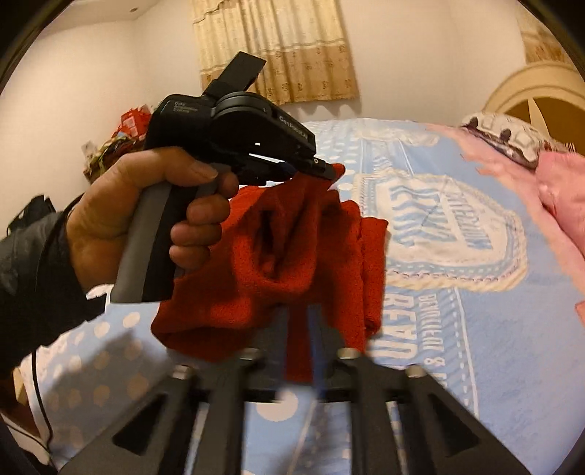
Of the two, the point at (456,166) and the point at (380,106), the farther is the point at (380,106).
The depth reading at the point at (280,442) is 0.11 metres.
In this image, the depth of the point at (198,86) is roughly 1.74 metres.
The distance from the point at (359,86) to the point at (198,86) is 1.63 metres.
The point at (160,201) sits 0.12 metres from the camera.
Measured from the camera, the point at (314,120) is 1.84 metres away.
